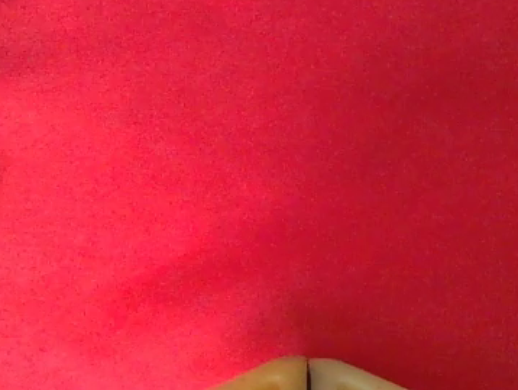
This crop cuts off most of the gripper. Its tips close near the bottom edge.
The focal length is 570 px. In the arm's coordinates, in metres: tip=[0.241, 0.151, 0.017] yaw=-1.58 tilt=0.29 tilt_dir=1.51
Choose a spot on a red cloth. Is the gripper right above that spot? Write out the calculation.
Red cloth: at (278, 42)
Going straight down, the gripper lands at: (322, 349)
Error right in the picture: about -0.007 m
Error up in the picture: about 0.054 m
Picture right, in the arm's axes = (cos(yaw), sin(yaw)) = (cos(-1.58), sin(-1.58)) = (-0.009, -1.000)
Picture up, in the arm's axes = (-sin(yaw), cos(yaw)) = (1.000, -0.009)
Move = error right * picture right + error up * picture up = -0.007 * (-0.009, -1.000) + 0.054 * (1.000, -0.009) = (0.054, 0.007) m
Goal = tip + move = (0.241, 0.151) + (0.054, 0.007) = (0.295, 0.158) m
Length of the move = sqrt(0.054^2 + 0.007^2) = 0.054 m
Lined up (within 0.02 m)? 0.054 >= 0.02, so no
